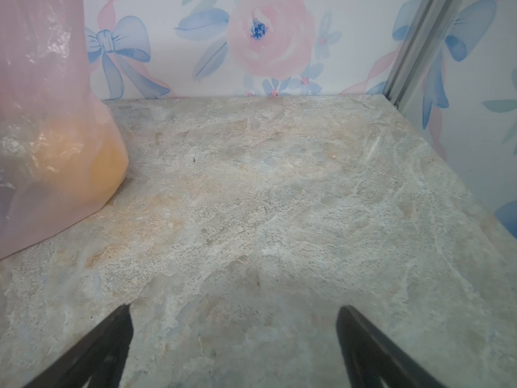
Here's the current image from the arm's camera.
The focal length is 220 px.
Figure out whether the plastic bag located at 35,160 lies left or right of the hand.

left

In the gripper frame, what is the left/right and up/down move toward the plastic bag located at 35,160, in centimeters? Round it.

left 15 cm, up 3 cm

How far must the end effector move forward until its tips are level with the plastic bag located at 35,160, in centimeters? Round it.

approximately 10 cm

